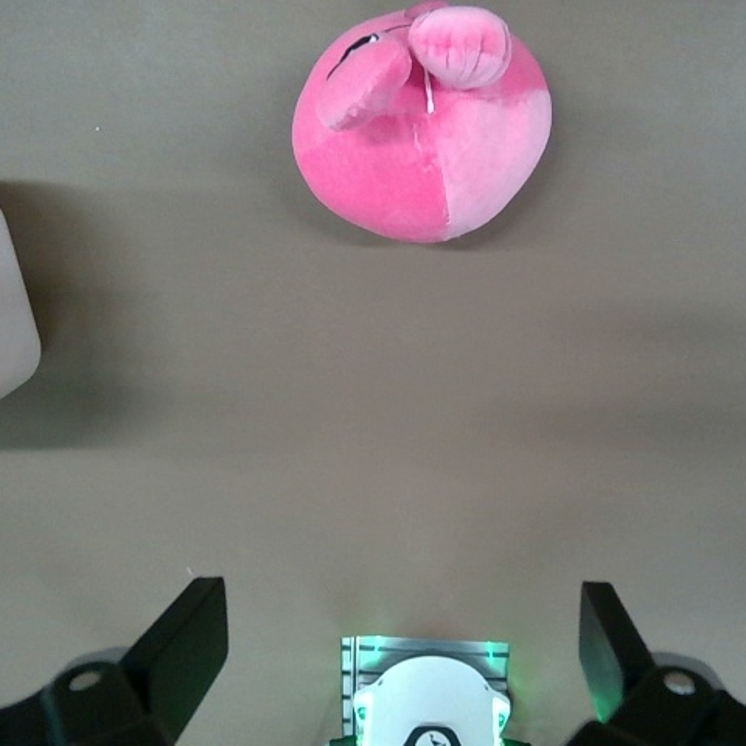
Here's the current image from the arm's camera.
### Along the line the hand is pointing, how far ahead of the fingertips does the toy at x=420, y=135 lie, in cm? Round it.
23cm

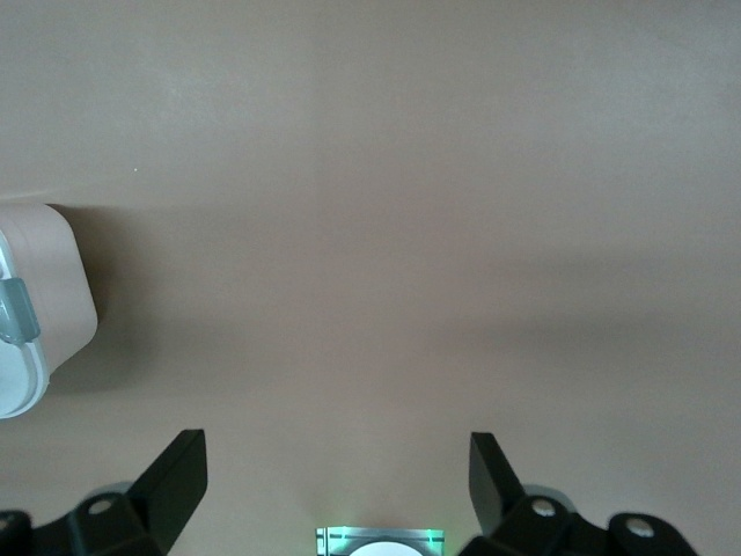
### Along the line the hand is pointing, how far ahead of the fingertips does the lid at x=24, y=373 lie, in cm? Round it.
28cm

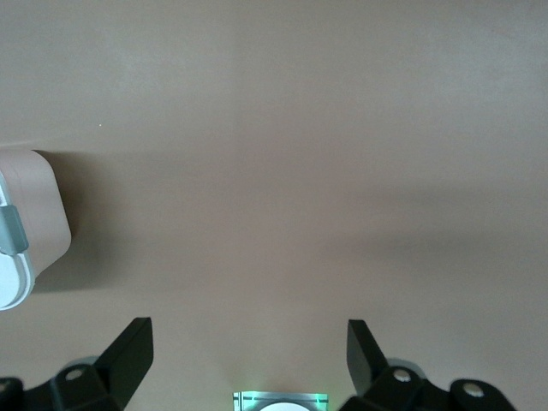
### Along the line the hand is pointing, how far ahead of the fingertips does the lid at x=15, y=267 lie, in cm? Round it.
28cm

